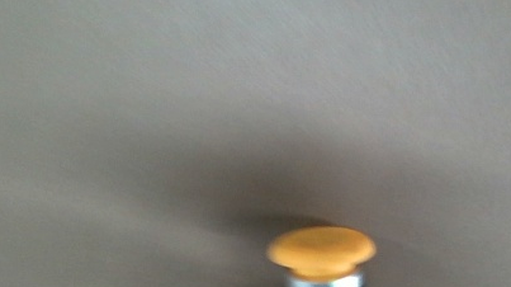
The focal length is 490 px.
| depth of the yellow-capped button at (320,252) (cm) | 18.2 |
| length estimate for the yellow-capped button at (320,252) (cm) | 4.0 |
